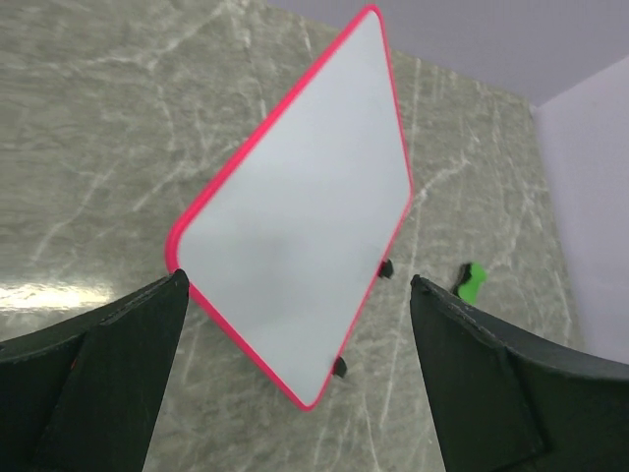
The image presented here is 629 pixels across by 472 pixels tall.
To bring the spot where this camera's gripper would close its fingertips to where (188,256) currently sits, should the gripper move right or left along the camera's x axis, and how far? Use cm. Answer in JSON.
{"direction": "left", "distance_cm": 7.1}

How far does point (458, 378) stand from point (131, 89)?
18.34 inches

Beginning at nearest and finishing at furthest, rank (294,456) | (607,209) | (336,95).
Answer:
(336,95) → (294,456) → (607,209)

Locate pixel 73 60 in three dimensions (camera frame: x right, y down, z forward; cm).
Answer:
(-26.2, -19.4, 41.5)

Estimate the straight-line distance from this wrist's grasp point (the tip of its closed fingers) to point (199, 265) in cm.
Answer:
11.6

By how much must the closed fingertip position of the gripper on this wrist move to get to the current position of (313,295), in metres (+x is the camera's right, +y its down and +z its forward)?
(0.006, 0.037, 0.222)

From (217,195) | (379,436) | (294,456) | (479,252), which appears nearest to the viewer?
(217,195)

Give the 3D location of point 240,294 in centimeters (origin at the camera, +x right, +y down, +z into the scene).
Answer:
(-5.3, 4.1, 28.2)

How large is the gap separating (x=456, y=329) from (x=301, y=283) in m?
0.25

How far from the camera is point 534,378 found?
6.7 centimetres

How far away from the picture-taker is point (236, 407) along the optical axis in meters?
0.41

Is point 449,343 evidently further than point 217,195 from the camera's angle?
No

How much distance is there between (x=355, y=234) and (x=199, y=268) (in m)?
0.22

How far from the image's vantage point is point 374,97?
1.379 feet

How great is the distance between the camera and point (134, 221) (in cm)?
40.4

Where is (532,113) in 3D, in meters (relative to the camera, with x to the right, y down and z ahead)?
(0.496, -0.283, 0.863)

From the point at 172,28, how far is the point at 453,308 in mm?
518

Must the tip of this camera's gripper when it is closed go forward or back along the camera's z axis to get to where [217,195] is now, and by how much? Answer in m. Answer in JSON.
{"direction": "forward", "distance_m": 0.099}

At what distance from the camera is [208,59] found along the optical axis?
495 millimetres

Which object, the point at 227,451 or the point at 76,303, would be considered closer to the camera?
the point at 76,303

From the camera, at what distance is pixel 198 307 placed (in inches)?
16.24

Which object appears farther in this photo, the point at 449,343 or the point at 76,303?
the point at 76,303

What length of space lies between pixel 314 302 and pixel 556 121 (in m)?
0.79

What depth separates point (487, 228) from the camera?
2.231 feet

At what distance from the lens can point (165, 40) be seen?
0.47 m

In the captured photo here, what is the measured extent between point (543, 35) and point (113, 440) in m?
0.85

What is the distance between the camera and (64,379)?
7.6 cm
